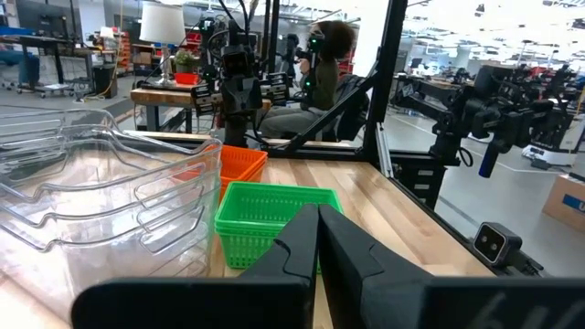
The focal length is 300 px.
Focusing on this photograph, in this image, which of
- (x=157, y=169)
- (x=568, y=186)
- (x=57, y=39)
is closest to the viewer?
(x=157, y=169)

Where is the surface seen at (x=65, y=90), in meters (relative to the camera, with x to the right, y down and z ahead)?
(-3.635, -1.216, 4.643)

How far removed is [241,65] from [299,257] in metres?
0.625

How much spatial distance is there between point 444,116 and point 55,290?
92.0cm

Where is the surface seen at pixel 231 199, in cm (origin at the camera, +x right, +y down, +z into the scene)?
(-9.5, 5.0, 45.1)

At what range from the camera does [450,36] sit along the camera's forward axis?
4.285m

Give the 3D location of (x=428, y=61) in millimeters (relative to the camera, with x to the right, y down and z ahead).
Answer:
(2002, -1569, 4396)

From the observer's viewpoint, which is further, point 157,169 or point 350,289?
point 157,169

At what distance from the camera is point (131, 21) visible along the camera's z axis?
14.967ft

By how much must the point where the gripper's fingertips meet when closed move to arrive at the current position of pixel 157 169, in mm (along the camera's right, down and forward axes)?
(-129, -17, 147)

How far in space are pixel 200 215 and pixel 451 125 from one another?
0.781 meters

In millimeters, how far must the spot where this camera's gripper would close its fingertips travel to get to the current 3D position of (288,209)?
359

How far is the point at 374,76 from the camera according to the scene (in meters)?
0.772

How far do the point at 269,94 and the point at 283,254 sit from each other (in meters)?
0.578

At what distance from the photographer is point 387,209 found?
575 mm

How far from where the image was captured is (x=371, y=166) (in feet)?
2.637

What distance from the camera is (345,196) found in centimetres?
60.8

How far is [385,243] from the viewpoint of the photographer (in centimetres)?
46.4

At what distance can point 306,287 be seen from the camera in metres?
0.036

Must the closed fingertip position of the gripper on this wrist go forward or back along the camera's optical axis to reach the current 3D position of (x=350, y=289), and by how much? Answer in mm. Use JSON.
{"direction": "back", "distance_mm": 42}

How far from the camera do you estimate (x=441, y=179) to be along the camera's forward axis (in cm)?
91.7

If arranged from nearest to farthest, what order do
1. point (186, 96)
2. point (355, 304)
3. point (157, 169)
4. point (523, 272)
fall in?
point (355, 304) → point (157, 169) → point (523, 272) → point (186, 96)

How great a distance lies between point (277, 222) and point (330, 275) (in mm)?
387

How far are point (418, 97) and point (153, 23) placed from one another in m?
1.589

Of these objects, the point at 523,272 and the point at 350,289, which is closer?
the point at 350,289

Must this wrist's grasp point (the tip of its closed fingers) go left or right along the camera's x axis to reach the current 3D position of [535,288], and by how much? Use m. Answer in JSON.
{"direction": "right", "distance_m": 0.019}

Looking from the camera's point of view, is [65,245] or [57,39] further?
[57,39]
